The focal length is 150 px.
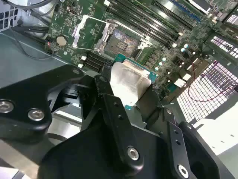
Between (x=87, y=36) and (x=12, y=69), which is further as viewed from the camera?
(x=87, y=36)

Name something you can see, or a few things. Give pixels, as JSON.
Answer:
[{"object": "cpu cover", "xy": [75, 33]}]

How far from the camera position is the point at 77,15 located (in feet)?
0.91

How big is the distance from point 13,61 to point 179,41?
30.4cm

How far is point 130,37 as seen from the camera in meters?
0.29

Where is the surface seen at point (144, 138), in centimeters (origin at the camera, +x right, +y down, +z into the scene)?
(1.5, 2.7, 8.1)

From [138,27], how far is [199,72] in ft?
0.51

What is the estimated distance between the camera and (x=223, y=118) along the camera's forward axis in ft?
0.71

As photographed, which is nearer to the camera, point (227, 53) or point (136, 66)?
point (136, 66)

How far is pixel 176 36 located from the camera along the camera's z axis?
11.43 inches

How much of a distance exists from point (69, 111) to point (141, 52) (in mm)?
183

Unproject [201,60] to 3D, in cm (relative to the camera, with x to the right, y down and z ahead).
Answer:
(17.6, -6.0, 30.8)

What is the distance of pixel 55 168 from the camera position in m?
0.05

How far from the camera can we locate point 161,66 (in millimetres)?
331

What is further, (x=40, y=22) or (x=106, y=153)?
(x=40, y=22)

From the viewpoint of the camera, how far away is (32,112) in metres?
0.06

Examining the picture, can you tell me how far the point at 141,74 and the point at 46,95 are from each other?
97 millimetres

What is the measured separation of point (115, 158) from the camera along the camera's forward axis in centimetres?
6.1
